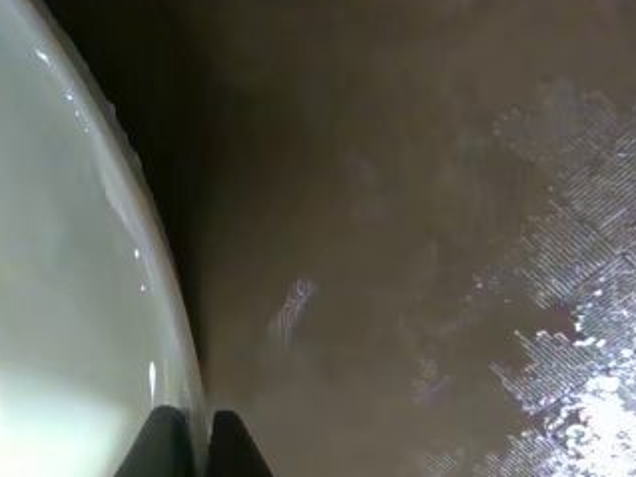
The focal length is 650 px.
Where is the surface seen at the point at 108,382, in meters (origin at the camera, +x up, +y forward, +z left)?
(-0.023, 0.101, 0.034)

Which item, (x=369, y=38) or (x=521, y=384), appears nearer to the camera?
(x=369, y=38)

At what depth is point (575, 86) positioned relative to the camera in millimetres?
87

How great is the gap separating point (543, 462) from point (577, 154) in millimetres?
50

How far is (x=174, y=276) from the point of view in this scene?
0.318 feet

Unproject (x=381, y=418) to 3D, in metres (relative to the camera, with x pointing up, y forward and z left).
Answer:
(-0.029, 0.110, -0.010)

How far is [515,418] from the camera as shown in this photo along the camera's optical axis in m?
0.108

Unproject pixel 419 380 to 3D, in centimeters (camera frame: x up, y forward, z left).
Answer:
(-2.2, 10.6, -1.5)

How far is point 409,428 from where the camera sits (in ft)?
0.361

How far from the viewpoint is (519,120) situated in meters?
0.089

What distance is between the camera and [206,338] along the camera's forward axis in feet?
0.341

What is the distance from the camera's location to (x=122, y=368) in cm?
10.0

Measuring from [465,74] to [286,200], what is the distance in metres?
0.029

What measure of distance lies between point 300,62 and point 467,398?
0.189ft

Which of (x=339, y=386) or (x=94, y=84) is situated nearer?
(x=94, y=84)

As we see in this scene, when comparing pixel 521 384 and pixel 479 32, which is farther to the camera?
pixel 521 384

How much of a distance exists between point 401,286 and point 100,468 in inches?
2.34

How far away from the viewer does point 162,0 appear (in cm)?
8.3

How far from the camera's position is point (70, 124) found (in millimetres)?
85

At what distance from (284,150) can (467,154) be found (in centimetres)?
2.4
